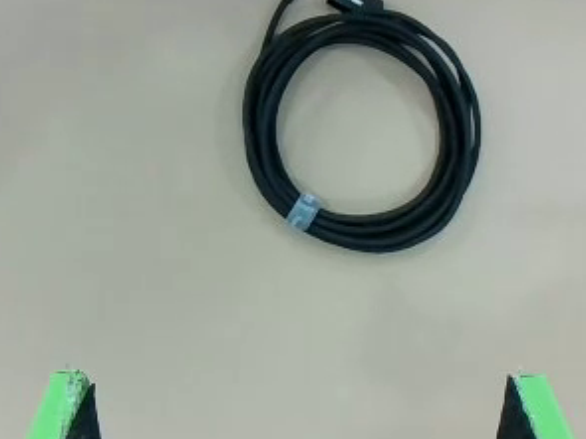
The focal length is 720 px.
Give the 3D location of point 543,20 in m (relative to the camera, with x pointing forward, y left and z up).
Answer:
(0.433, -0.160, 0.126)

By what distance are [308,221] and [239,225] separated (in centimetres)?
3.9

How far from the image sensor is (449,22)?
42.4cm

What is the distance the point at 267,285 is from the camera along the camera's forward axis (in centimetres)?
39.0

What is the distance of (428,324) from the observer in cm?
39.8

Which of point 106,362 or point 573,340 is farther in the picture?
point 573,340

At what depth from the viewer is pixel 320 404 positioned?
0.385m

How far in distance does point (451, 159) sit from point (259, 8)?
141 millimetres

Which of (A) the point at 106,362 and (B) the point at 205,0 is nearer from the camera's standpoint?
(A) the point at 106,362

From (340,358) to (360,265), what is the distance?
0.052m

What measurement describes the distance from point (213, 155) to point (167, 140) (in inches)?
1.05

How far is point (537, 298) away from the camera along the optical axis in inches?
16.09

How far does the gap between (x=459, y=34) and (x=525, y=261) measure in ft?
0.464

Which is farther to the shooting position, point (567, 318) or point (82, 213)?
point (567, 318)

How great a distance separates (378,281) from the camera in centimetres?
39.8

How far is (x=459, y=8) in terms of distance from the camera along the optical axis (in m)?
0.426

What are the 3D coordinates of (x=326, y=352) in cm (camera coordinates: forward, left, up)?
(38.9, -1.8, -7.2)

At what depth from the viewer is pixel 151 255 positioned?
0.384 metres

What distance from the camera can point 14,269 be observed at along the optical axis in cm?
37.4

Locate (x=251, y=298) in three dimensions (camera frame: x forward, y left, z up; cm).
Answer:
(38.8, 2.2, -4.3)

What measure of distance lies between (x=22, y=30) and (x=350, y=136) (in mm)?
199
